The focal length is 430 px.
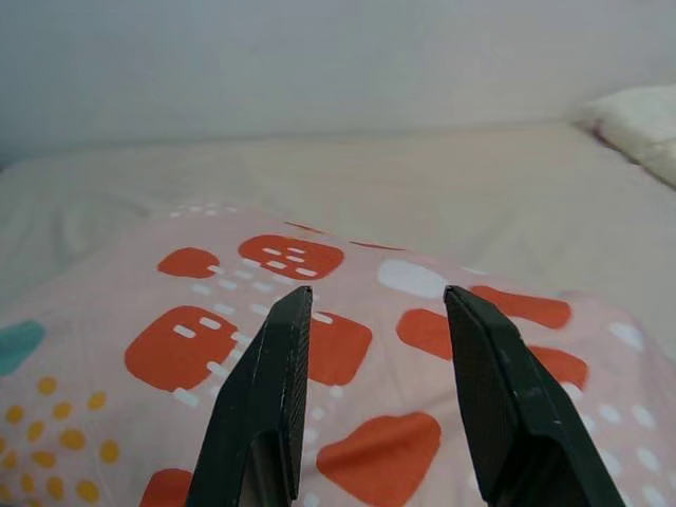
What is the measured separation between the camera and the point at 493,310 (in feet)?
0.32

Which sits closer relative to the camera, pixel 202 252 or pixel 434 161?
pixel 202 252

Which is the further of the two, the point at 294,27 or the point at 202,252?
the point at 294,27

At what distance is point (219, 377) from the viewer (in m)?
0.27

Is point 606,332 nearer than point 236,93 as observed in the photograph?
Yes

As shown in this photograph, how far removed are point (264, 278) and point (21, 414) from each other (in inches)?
7.30

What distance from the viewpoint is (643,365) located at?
0.919 ft

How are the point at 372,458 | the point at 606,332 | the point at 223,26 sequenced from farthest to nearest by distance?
the point at 223,26 → the point at 606,332 → the point at 372,458

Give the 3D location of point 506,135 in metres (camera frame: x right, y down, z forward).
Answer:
(0.358, -0.243, 0.911)

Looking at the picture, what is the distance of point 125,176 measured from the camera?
81.3 cm

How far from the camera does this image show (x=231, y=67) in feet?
2.72

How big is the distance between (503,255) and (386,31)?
1.641ft

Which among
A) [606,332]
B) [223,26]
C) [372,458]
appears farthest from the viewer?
[223,26]

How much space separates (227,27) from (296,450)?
871 millimetres

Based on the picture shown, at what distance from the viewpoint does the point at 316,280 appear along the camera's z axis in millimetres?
330

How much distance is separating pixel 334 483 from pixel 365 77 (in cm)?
80.2

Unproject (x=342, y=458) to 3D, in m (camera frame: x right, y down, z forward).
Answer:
(0.002, 0.112, 0.227)

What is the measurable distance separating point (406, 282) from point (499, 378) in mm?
255

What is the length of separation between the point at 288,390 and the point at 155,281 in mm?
299

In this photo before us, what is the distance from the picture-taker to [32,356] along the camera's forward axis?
1.003 ft

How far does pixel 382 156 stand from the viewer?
838mm

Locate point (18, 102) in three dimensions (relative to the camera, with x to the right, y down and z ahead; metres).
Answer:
(-0.618, -0.282, 0.815)

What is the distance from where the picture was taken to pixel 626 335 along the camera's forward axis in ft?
0.98
